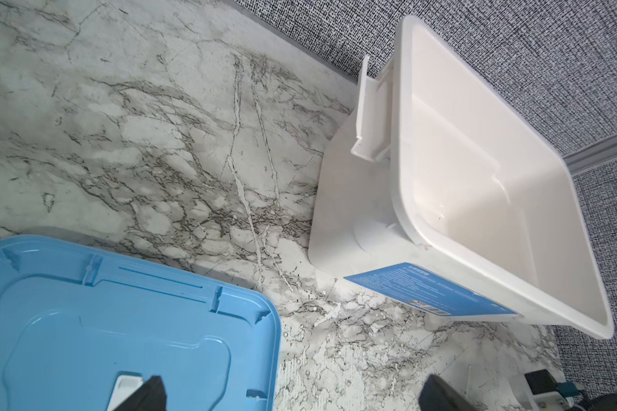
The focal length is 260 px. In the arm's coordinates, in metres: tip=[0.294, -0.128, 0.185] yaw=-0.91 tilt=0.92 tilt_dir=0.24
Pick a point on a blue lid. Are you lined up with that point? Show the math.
Blue lid: pixel (52, 315)
Spot straight below the gripper: (199, 363)
Gap right in the image ≈ -0.112 m
Gap up in the image ≈ 0.035 m
Image right, in the arm's axes = (cos(yaw), sin(yaw)) = (cos(-0.91), sin(-0.91)) = (0.614, -0.790)
Image up, in the arm's axes = (-sin(yaw), cos(yaw)) = (0.790, 0.614)
Move = gap right × image right + gap up × image up = -0.112 × (0.614, -0.790) + 0.035 × (0.790, 0.614) = (-0.041, 0.110) m
New position = tip + move = (0.294, -0.128) + (-0.041, 0.110) = (0.253, -0.018) m
Length of the move = √((-0.041)² + 0.110²) = 0.117 m
Lined up (within 0.02 m)? 0.117 ≥ 0.02, so no
